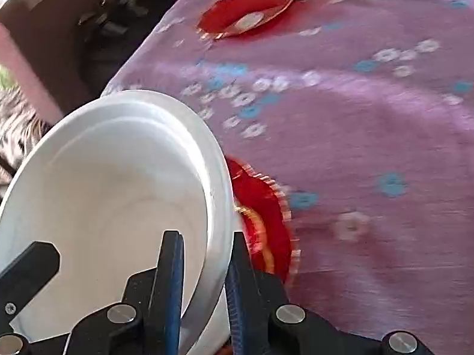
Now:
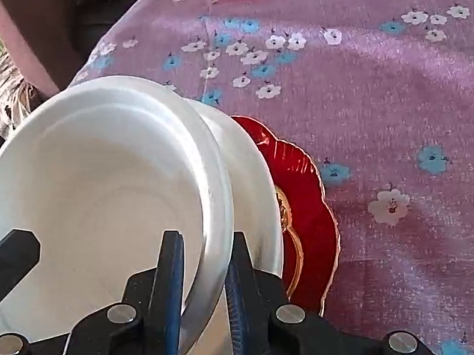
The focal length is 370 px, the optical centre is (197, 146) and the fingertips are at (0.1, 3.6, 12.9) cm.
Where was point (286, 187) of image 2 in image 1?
[262, 211]
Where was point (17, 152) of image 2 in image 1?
[34, 170]
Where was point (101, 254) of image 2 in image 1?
[114, 266]
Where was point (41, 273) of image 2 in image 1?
[61, 285]
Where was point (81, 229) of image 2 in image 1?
[98, 246]
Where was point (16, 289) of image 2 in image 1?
[36, 299]
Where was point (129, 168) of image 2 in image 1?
[139, 180]
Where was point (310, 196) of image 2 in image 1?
[279, 219]
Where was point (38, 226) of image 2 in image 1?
[57, 238]
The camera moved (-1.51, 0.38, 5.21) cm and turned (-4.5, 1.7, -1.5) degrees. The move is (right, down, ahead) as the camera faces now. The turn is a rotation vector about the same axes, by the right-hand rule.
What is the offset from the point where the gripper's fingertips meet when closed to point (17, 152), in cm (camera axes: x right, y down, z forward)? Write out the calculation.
In image 1: (34, 170)
Lens distortion: too large to triangulate
Depth by eye ≈ 17.0 cm
Right of the camera ≈ -9.1 cm
Down from the camera ≈ 0.3 cm
Offset = (right, down, depth) - fingertips = (-9.1, 0.3, 17.0) - (0.1, 3.6, 12.9) = (-9.2, -3.3, 4.1) cm
Between the fingers? no
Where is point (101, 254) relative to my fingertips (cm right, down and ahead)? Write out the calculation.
In image 1: (114, 266)
Lens distortion: too large to triangulate
Depth by eye ≈ 17.3 cm
Right of the camera ≈ -4.7 cm
Down from the camera ≈ 5.4 cm
Offset = (right, down, depth) - fingertips = (-4.7, 5.4, 17.3) - (0.1, 3.6, 12.9) = (-4.8, 1.8, 4.4) cm
Between the fingers? no
